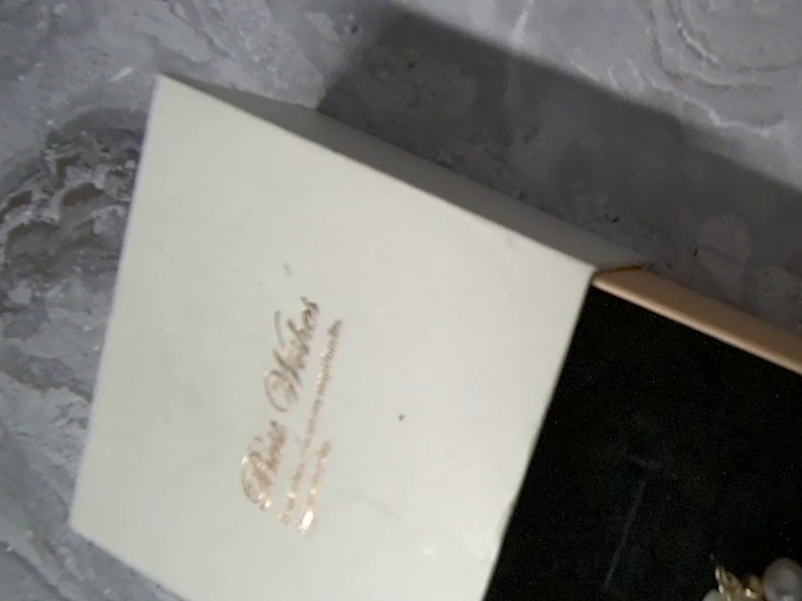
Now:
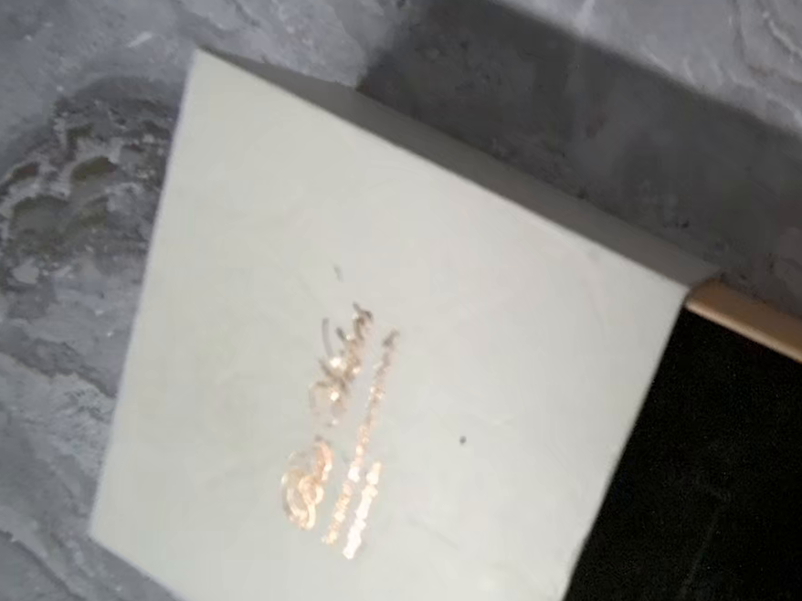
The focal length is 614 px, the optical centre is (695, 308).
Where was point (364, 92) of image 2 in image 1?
[322, 112]
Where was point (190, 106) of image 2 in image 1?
[154, 126]
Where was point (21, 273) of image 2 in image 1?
[16, 295]
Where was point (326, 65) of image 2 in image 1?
[289, 89]
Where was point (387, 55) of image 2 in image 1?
[343, 77]
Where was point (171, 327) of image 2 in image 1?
[141, 327]
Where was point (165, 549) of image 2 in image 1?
[138, 535]
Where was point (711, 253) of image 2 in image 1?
[639, 245]
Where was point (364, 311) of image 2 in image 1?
[311, 304]
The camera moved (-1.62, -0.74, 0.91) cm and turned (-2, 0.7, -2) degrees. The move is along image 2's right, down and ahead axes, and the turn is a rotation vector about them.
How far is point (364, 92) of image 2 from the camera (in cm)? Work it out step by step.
Same point in image 1: (322, 112)
Lens distortion: small, but non-square pixels can throw off triangulation
Depth ≈ 13.3 cm
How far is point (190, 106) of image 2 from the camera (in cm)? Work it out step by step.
Same point in image 1: (154, 126)
Lens distortion: small, but non-square pixels can throw off triangulation
Depth ≈ 10.2 cm
